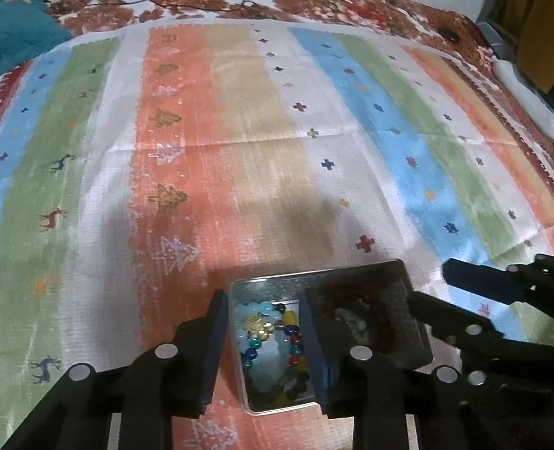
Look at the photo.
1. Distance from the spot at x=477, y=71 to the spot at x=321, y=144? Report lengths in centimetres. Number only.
87.4
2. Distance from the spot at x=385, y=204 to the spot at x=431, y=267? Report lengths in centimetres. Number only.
9.2
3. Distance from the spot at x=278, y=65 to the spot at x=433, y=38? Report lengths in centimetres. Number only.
71.0
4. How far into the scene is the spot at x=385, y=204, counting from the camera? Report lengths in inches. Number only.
12.9
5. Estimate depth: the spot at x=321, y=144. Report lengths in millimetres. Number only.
363
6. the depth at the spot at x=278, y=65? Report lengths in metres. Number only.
0.458
